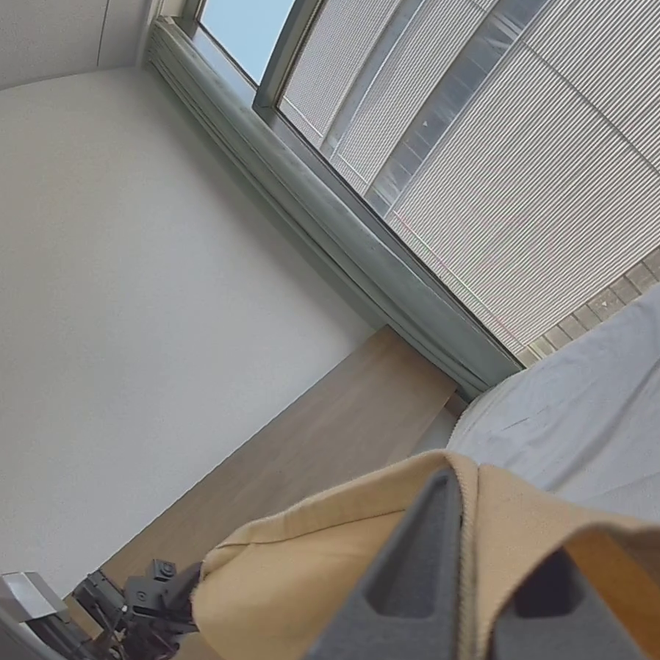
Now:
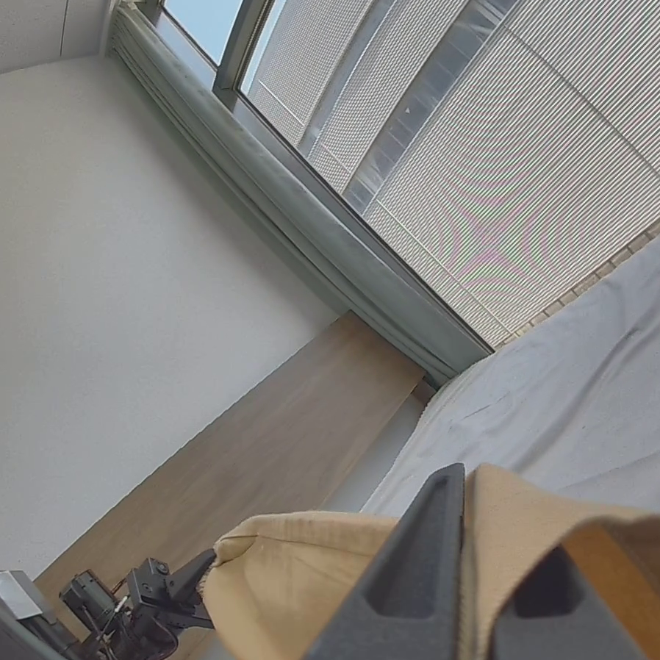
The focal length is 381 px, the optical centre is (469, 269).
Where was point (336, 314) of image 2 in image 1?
[373, 329]
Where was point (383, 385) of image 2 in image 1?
[418, 397]
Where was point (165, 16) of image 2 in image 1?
[201, 31]
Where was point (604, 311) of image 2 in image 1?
[638, 332]
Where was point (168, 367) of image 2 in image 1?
[214, 377]
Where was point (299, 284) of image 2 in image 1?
[337, 298]
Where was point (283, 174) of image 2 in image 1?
[325, 193]
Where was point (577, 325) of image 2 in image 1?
[612, 344]
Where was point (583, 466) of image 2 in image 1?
[630, 470]
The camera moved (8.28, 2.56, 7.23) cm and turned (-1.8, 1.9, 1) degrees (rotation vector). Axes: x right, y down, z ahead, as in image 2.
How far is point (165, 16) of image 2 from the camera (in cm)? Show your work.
Same point in image 1: (201, 31)
Lens distortion: too large to triangulate
Depth ≈ 148.4 cm
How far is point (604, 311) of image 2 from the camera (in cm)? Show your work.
Same point in image 1: (638, 332)
Lens distortion: too large to triangulate
Depth ≈ 82.6 cm
